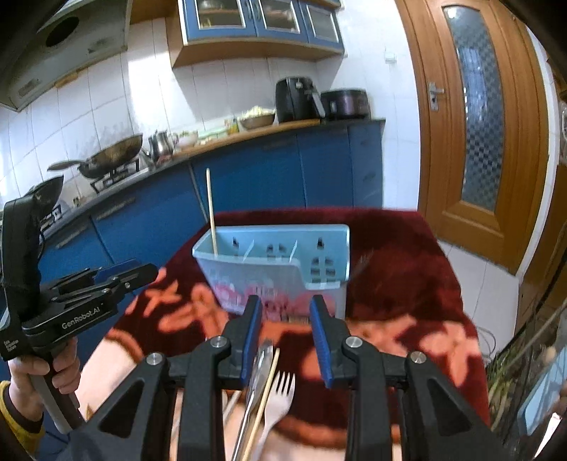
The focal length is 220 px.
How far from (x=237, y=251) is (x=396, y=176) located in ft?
4.624

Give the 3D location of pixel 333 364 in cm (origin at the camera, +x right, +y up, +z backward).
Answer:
(1.8, -4.3, -7.0)

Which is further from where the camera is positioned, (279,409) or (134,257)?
(134,257)

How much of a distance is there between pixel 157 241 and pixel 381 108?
1.487 m

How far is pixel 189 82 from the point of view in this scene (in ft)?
2.852

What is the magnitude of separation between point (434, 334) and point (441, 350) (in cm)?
2.4

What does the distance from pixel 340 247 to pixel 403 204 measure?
140.7 centimetres

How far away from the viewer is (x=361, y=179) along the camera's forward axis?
49.12 inches

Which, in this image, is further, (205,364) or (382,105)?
(382,105)

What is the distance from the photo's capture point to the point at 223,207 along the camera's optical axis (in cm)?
77.7

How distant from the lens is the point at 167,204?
639 millimetres

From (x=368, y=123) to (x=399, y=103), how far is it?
0.917 feet

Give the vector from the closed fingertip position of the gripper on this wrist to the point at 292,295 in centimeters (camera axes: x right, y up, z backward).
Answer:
(0.8, -2.1, -11.7)

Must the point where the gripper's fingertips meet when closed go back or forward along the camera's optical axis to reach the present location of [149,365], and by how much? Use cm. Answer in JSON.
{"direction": "back", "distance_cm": 7.0}

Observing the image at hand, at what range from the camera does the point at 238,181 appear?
774 mm

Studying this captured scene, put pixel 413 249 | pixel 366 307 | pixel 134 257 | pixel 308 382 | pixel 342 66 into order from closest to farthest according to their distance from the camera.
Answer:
1. pixel 308 382
2. pixel 366 307
3. pixel 413 249
4. pixel 134 257
5. pixel 342 66

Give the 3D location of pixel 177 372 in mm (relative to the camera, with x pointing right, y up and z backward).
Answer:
(-40, -47, -64)

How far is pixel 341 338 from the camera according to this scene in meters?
0.082

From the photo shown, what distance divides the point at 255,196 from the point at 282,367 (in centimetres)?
71.5

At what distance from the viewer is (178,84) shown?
0.840 metres

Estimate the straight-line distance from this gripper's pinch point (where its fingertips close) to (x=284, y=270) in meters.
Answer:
0.096

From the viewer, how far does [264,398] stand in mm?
187

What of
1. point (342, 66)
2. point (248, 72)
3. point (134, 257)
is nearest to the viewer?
point (134, 257)

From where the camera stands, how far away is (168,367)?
6.5 cm

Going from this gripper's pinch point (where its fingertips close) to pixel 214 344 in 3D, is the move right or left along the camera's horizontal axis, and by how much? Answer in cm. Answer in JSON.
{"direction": "left", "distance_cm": 2.8}

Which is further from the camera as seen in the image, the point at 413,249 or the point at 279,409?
the point at 413,249

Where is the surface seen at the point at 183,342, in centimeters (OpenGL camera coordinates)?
(-14.4, -13.7, -26.5)
